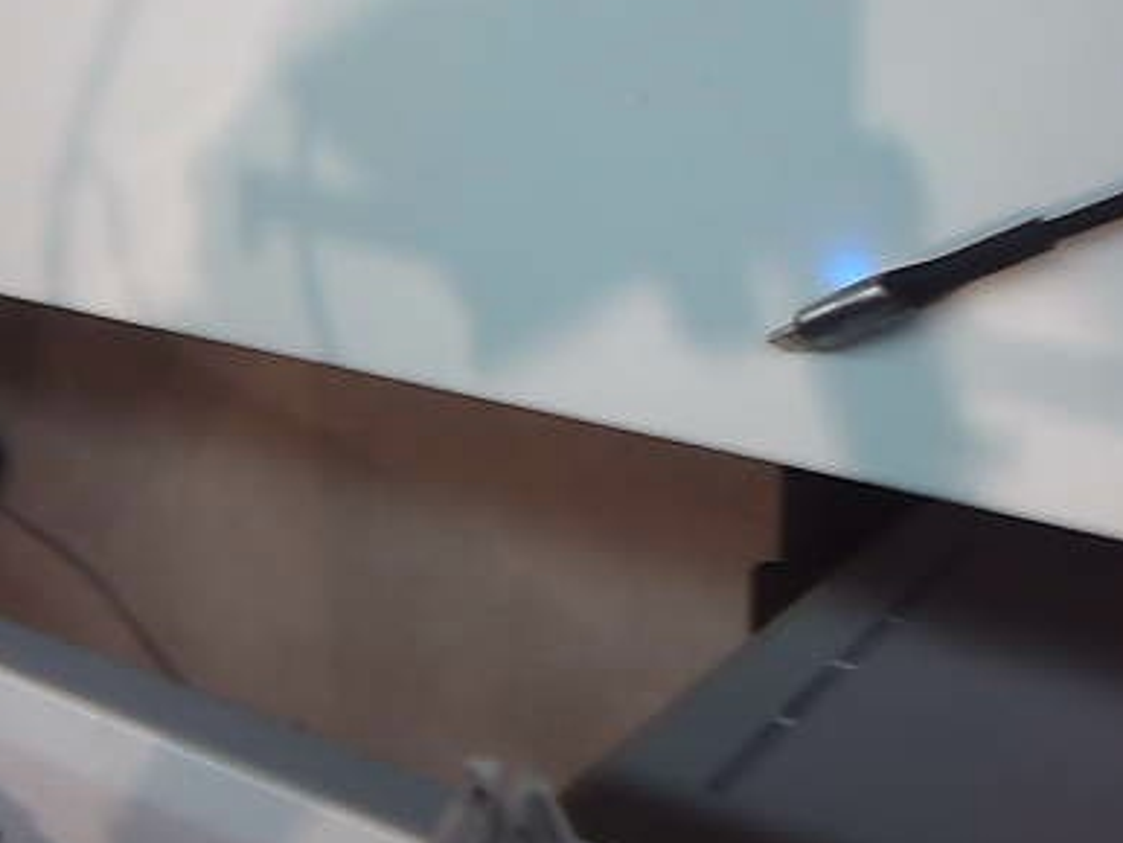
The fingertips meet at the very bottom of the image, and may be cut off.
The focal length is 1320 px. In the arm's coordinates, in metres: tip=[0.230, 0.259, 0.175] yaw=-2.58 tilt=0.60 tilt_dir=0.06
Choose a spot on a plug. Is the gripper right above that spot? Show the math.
Plug: at (894, 292)
Where the gripper would land: (1037, 328)
Offset right in the image ≈ -0.022 m
Offset up in the image ≈ 0.004 m
Image right, in the arm's axes = (cos(yaw), sin(yaw)) = (cos(-2.58), sin(-2.58)) = (-0.846, -0.533)
Image up, in the arm's axes = (-sin(yaw), cos(yaw)) = (0.533, -0.846)
Move = offset right × image right + offset up × image up = -0.022 × (-0.846, -0.533) + 0.004 × (0.533, -0.846) = (0.021, 0.008) m
Target = tip + move = (0.230, 0.259) + (0.021, 0.008) = (0.251, 0.267) m
Distance to move = √(0.021² + 0.008²) = 0.022 m
Lined up (within 0.02 m)? 0.022 ≥ 0.02, so no
